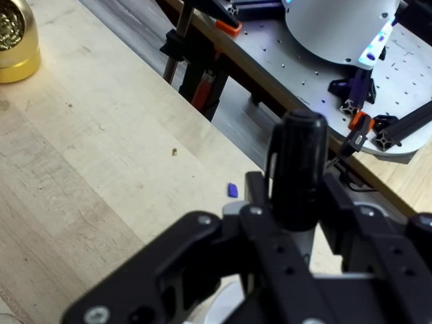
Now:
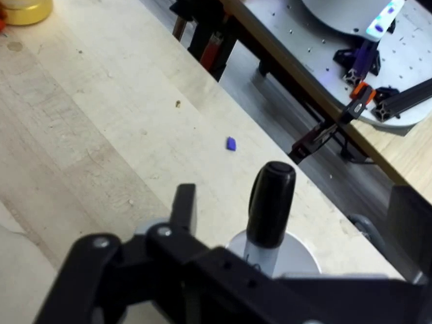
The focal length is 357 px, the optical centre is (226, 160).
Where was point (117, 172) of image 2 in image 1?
[113, 233]
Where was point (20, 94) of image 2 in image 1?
[7, 155]
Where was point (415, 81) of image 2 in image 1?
[412, 106]
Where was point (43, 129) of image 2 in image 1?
[32, 192]
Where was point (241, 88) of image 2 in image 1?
[235, 119]
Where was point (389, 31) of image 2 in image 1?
[380, 58]
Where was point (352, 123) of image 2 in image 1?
[354, 154]
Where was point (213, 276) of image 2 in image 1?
on the gripper
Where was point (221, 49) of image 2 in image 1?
[214, 86]
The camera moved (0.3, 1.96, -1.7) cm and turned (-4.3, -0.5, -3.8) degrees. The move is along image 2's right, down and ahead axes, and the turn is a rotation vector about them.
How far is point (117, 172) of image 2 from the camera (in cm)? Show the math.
Same point in image 1: (113, 233)
Lens distortion: small
Without the rotation = (113, 233) rotated by (4.3, 0.5, 3.8) degrees = (114, 198)
Shift in y = 198 − 172 = 26 px
Pixels from centre = 198 − 160 = 38 px
Depth = (focal length × move down − pixels from centre × move ahead) / shift = (357 × 1.96 − 38 × (-1.7)) / 26 = (699.72 − (-64.6)) / 26 = 764.32 / 26 = 29.4 cm
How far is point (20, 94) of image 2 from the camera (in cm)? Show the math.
Same point in image 1: (7, 155)
Lens distortion: small
Without the rotation = (7, 155) rotated by (4.3, 0.5, 3.8) degrees = (12, 114)
Shift in y = 114 − 94 = 20 px
Pixels from centre = 114 − 160 = -46 px
Depth = (focal length × move down − pixels from centre × move ahead) / shift = (357 × 1.96 − (-46) × (-1.7)) / 20 = (699.72 − 78.2) / 20 = 621.52 / 20 = 31.1 cm
